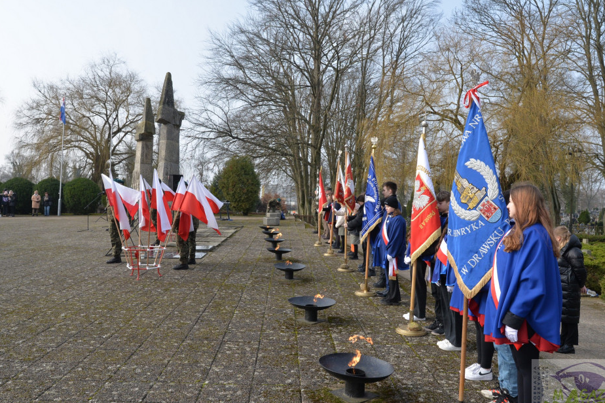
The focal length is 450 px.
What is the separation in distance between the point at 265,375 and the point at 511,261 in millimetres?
2299

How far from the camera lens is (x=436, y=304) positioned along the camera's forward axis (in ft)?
18.1

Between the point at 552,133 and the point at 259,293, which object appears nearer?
the point at 259,293

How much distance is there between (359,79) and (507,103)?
12952 millimetres

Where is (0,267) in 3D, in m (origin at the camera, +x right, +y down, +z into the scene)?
(-6.09, 1.33, 9.00)

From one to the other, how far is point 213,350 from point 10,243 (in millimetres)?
11466

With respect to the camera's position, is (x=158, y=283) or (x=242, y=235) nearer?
(x=158, y=283)

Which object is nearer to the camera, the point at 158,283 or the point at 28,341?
the point at 28,341

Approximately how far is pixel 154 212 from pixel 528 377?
9.89 meters

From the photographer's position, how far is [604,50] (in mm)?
20271

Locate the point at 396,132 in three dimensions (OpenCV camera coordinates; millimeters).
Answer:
(3672, -2701, 17709)

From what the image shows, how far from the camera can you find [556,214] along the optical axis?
69.1 feet

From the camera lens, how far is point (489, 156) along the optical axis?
3860 millimetres

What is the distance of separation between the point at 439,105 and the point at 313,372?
16.2 meters

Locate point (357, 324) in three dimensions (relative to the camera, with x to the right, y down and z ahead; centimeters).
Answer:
(71, 158, 577)

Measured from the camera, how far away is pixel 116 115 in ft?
122

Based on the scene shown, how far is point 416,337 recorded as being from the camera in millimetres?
5336

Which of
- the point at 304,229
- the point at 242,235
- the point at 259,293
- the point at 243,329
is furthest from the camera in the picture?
the point at 304,229

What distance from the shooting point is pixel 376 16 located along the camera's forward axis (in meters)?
24.3

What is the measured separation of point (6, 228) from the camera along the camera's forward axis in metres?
17.7

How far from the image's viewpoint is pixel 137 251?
345 inches

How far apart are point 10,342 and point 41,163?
3322cm

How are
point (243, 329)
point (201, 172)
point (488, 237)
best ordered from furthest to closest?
point (201, 172) → point (243, 329) → point (488, 237)
